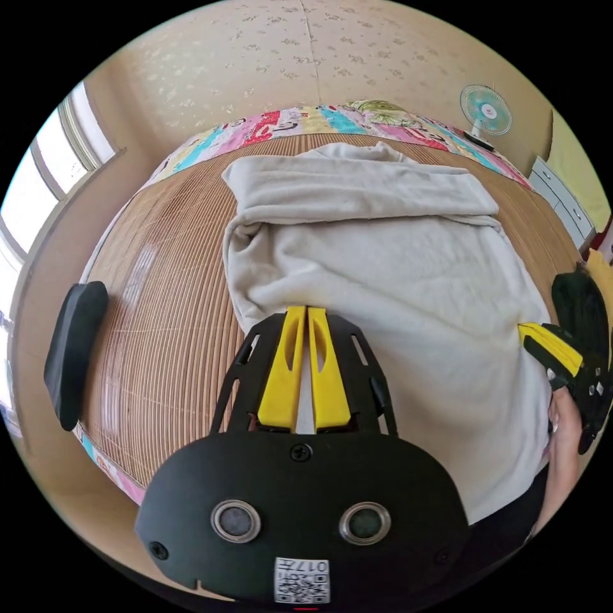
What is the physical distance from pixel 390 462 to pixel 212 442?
0.059 metres

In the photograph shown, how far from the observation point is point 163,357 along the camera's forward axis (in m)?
0.234

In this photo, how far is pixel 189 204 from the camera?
0.413 meters

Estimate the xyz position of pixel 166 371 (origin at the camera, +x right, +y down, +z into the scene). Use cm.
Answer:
(-22.3, 9.2, 22.3)

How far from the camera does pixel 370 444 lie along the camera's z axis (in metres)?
0.048

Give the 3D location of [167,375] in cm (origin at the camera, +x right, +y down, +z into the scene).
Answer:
(-22.1, 9.7, 22.1)

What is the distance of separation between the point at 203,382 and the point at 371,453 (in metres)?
0.237

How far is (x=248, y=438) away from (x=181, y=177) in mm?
978

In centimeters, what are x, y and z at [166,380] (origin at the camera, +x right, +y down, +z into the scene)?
(-22.1, 10.6, 21.7)

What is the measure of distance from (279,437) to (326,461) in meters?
0.017

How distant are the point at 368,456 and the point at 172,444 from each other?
297 mm

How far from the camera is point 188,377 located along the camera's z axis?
215 mm

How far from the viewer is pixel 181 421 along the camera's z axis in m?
0.191

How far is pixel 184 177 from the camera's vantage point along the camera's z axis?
534mm

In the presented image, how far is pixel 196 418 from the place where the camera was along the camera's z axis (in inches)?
7.54

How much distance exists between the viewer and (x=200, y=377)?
21.3cm

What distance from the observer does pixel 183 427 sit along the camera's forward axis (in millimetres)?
187

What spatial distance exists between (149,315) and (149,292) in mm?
64
